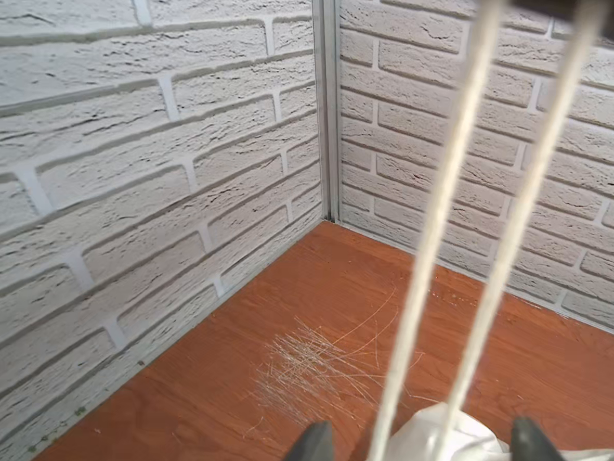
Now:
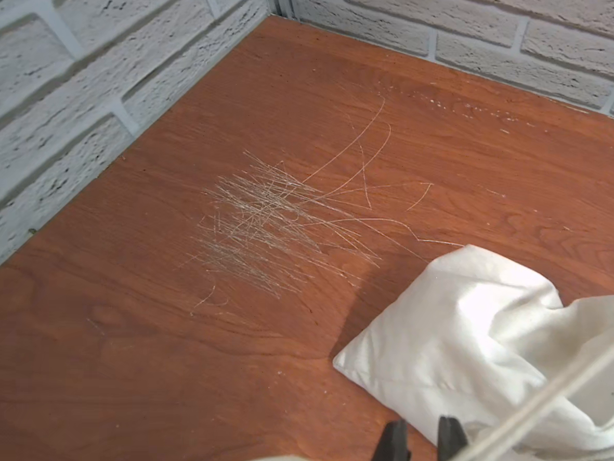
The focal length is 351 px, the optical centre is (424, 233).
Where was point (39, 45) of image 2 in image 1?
[192, 247]
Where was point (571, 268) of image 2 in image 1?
hidden
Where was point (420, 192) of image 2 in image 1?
[414, 359]
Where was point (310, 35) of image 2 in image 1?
[349, 236]
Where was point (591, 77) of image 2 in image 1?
[544, 281]
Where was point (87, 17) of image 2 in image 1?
[222, 230]
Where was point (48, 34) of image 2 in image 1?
[199, 240]
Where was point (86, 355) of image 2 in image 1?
out of view
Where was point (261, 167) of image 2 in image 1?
[305, 330]
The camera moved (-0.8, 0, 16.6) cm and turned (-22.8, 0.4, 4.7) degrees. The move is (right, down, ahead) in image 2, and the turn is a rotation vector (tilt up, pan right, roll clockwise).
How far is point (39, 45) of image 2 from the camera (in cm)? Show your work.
Same point in image 1: (192, 247)
Lens distortion: small, but non-square pixels can throw off triangulation
Depth by eye ≈ 29.1 cm
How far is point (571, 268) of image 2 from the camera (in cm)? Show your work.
Same point in image 1: hidden, so can't triangulate
Depth by eye ≈ 32.6 cm
